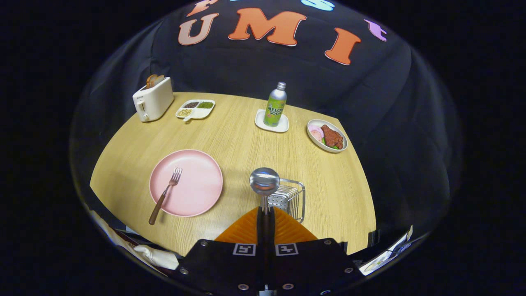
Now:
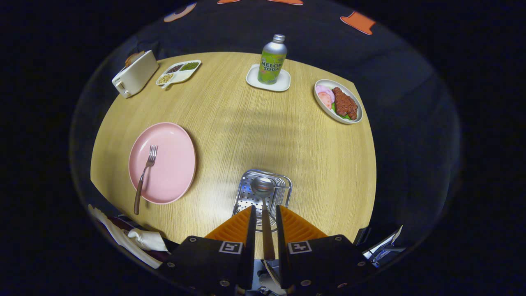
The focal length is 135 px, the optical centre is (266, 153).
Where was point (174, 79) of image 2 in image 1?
[193, 114]
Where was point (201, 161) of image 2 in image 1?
[225, 184]
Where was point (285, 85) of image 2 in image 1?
[285, 127]
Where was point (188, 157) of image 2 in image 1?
[213, 179]
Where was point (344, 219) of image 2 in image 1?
[352, 225]
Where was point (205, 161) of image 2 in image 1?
[228, 184]
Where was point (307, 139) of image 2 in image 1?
[307, 166]
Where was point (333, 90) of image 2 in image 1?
[321, 128]
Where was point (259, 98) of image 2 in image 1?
[266, 137]
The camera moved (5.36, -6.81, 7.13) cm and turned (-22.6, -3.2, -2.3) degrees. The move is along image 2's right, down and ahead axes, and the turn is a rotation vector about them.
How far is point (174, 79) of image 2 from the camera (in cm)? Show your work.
In image 1: (193, 114)
Lens distortion: too large to triangulate
Depth by eye ≈ 30.1 cm
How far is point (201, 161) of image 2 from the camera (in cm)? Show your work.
In image 1: (225, 184)
Lens distortion: too large to triangulate
Depth by eye ≈ 27.2 cm
